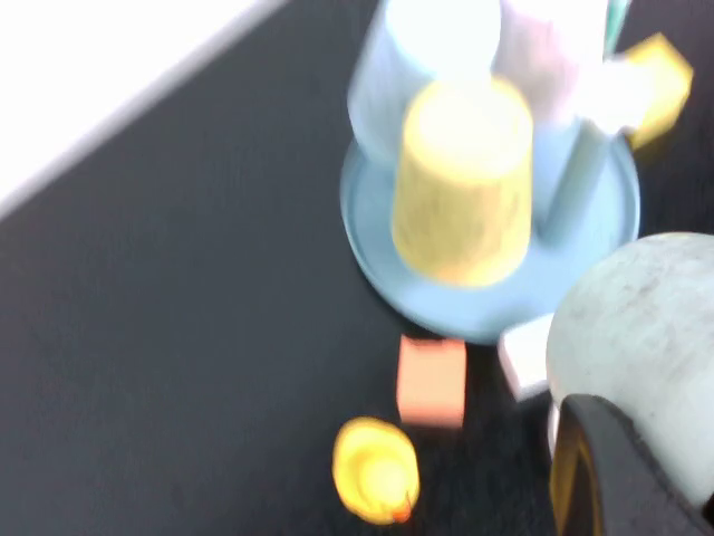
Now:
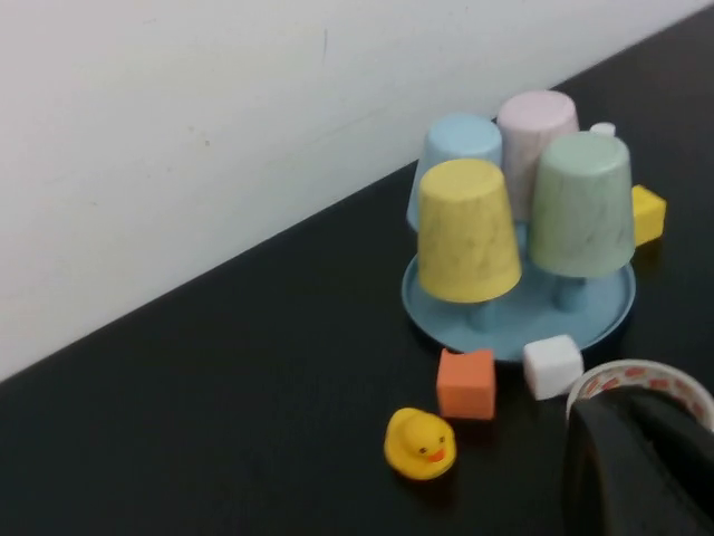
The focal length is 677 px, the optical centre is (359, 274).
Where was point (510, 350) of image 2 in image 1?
[483, 317]
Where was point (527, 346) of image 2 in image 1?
[504, 336]
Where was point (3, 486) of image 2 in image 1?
out of view
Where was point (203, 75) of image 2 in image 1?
out of view
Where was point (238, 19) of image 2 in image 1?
out of view
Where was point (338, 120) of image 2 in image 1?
out of view
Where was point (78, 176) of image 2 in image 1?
out of view
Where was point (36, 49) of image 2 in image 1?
out of view
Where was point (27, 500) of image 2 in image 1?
out of view
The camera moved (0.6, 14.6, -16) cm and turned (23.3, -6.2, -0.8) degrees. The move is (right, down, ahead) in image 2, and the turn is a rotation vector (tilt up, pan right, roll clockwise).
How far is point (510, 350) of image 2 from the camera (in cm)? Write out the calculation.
Match in image 1: (483, 317)
Lens distortion: small
With the camera's turn undone = (483, 317) rotated by (-23.3, 6.2, 0.8) degrees = (579, 627)
Disparity in y = 627 - 350 = 277 px
Pixels from centre = 627 - 274 = 353 px
Depth = (focal length · move down - pixels from centre · move ahead) / disparity = (677 · 14.6 - 353 · (-16)) / 277 = (9884.2 - (-5648)) / 277 = 15532.2 / 277 = 56.1 cm
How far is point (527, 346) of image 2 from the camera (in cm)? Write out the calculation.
Match in image 1: (504, 336)
Lens distortion: small
With the camera's turn undone = (504, 336) rotated by (-23.3, 6.2, 0.8) degrees = (606, 653)
Disparity in y = 653 - 346 = 307 px
Pixels from centre = 653 - 274 = 379 px
Depth = (focal length · move down - pixels from centre · move ahead) / disparity = (677 · 14.6 - 379 · (-16)) / 307 = (9884.2 - (-6064)) / 307 = 15948.2 / 307 = 51.9 cm
